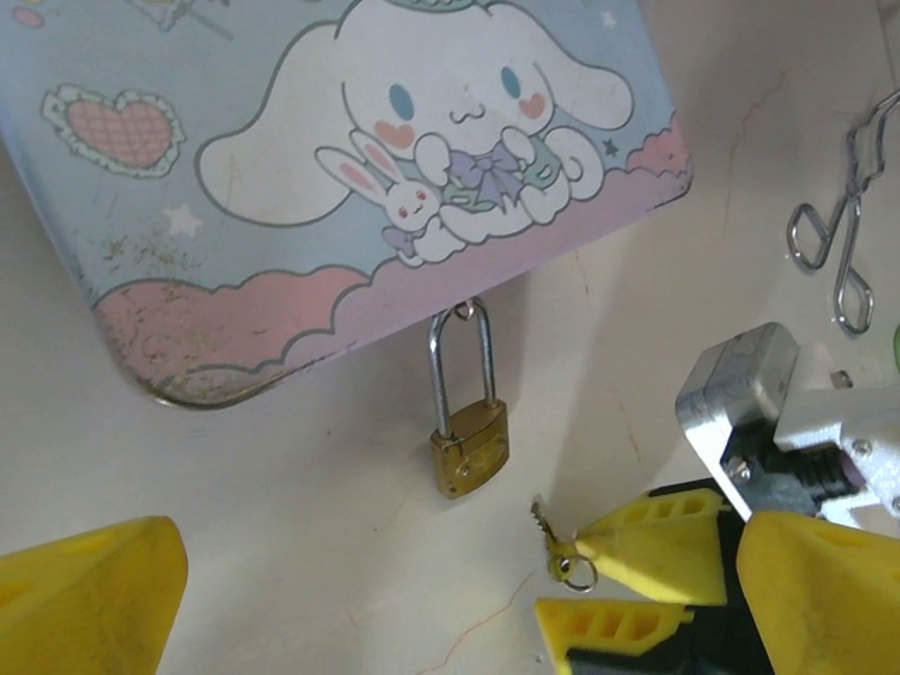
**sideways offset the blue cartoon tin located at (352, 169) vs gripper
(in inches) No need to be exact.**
left by 1 inch

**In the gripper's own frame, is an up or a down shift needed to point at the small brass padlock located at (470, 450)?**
down

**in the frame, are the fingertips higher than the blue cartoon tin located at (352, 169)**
no

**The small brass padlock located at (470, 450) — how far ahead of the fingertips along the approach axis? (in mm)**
around 81 millimeters

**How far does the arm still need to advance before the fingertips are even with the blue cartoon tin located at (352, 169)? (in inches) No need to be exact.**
around 2 inches

